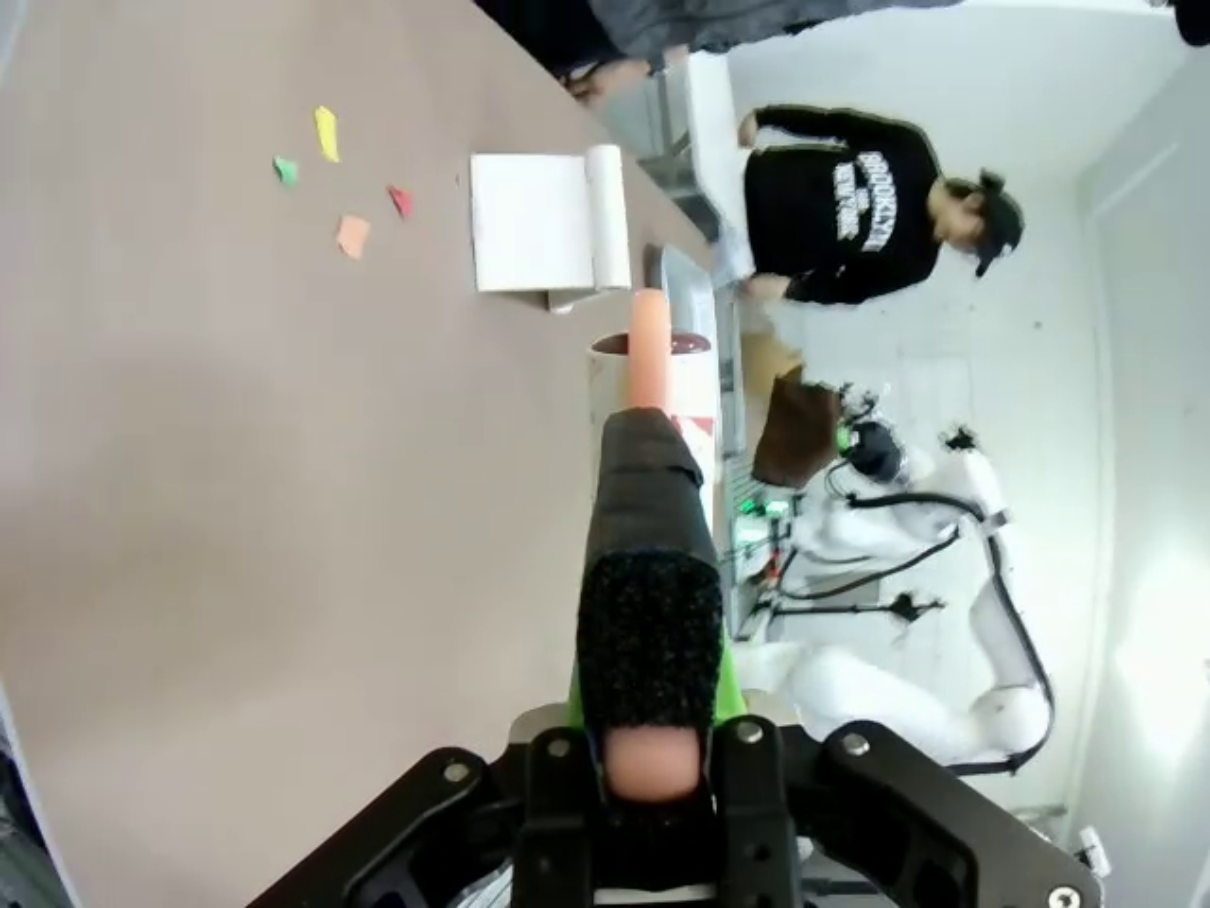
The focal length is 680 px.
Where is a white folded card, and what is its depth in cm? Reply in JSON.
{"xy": [541, 226], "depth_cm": 47.0}
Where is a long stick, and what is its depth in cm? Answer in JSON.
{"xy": [649, 473], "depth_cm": 11.8}
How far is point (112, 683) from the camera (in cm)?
19.9
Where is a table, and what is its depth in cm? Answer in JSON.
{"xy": [190, 494], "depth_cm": 24.3}
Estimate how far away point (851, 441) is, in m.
1.013
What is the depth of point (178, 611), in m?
0.234
